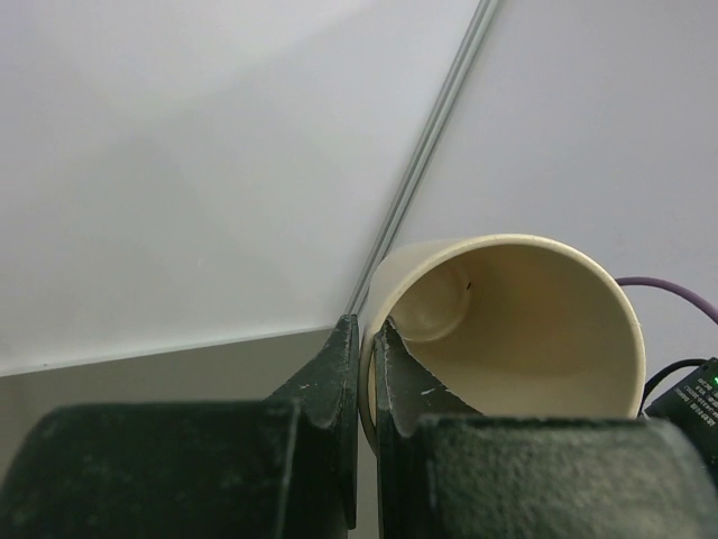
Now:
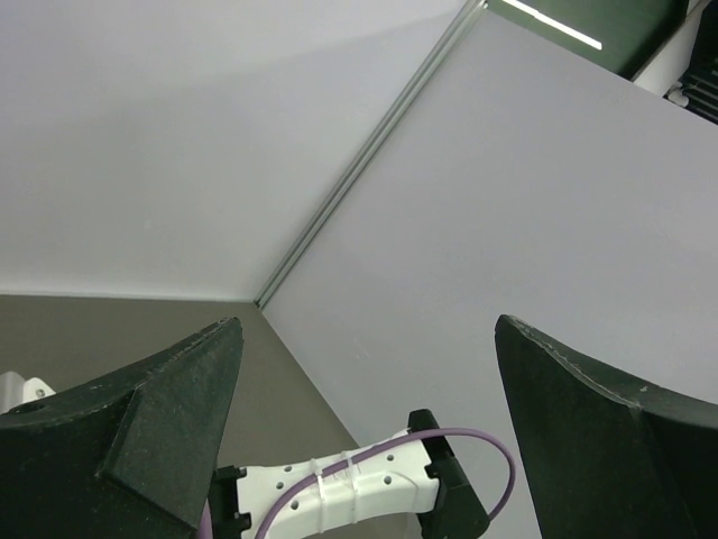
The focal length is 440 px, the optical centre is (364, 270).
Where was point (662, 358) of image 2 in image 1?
out of view
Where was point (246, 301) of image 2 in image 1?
[331, 325]
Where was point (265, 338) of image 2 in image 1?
hidden
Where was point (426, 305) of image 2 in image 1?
hidden
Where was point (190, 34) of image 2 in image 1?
[192, 29]
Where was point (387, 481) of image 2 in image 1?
out of view
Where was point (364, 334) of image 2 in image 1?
hidden
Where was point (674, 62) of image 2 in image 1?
out of view
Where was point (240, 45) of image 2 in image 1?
[254, 30]
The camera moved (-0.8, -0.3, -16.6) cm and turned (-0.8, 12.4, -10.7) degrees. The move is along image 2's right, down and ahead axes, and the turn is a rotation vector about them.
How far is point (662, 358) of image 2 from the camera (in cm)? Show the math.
Match in image 1: out of view, so can't triangulate
Depth by eye ≈ 75.5 cm
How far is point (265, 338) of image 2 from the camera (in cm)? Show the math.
Match in image 1: hidden, so can't triangulate
Depth by eye ≈ 112.0 cm
